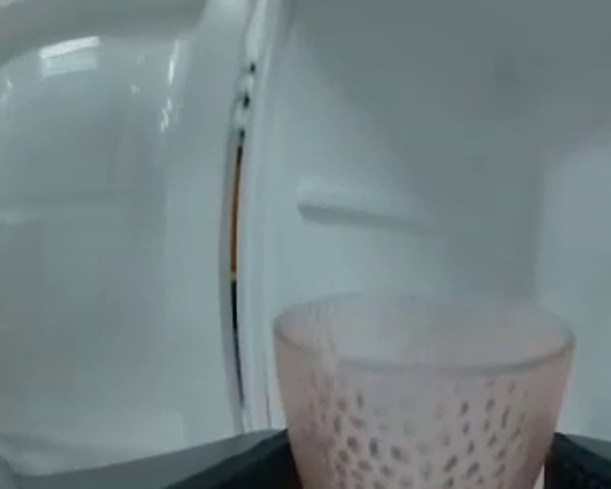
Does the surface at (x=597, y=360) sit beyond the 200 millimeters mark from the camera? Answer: No.
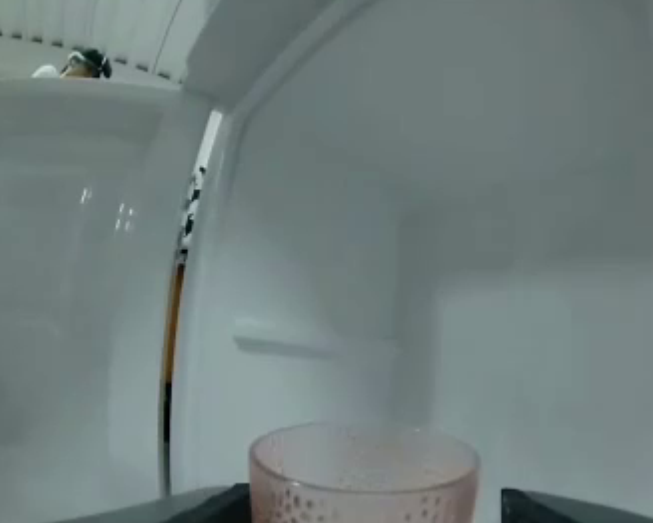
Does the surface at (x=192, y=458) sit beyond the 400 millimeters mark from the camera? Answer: No.
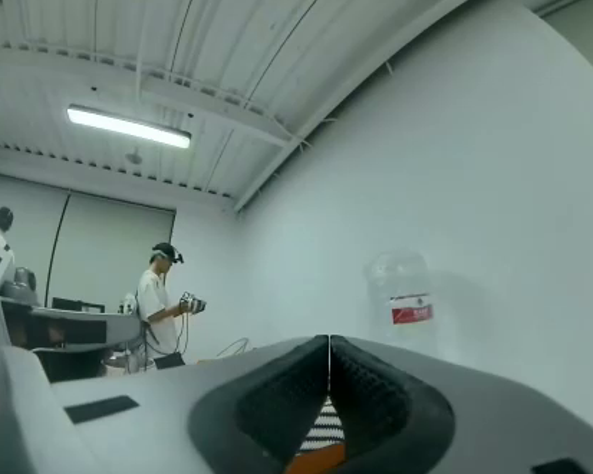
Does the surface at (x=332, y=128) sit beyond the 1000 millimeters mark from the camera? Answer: Yes.
